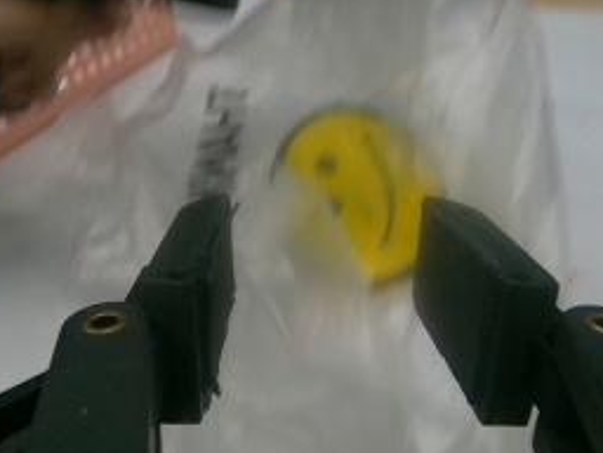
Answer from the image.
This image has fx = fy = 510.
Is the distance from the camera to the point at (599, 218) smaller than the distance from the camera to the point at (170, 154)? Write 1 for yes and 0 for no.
1
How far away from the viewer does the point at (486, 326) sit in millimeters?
79 millimetres.
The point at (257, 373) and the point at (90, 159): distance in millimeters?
208 millimetres.
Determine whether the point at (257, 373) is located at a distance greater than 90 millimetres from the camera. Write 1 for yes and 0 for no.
1
